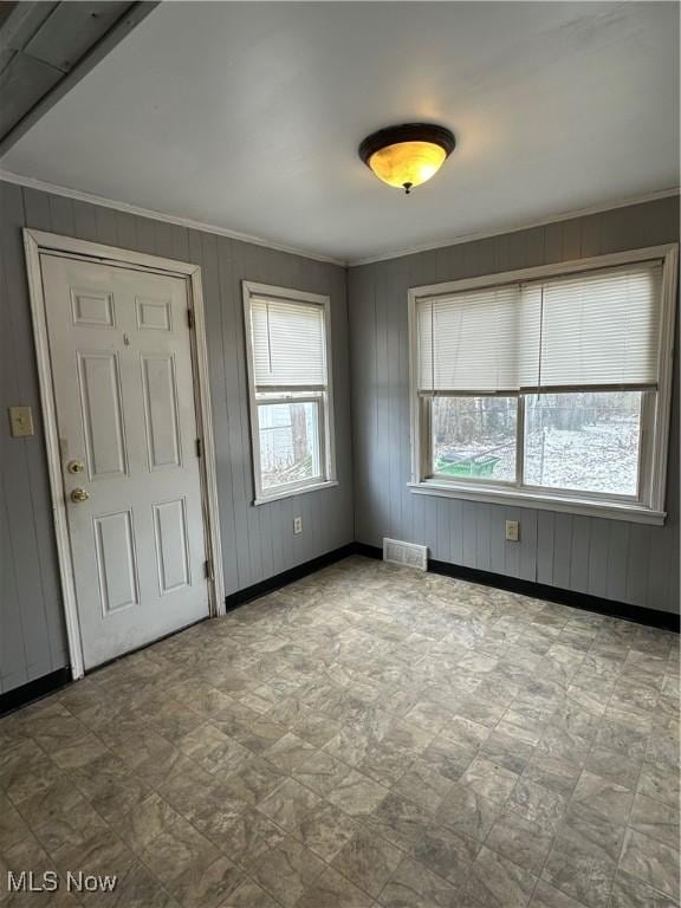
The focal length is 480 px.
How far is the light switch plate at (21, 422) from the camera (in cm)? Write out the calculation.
Opposite edges: (21, 406), (21, 437)
Actual size: about 14.4 cm
Size in pixels = 437 - 406 = 31 px
Depth = focal length * actual size / size in pixels = 480 * 14.4 / 31 = 223.0 cm
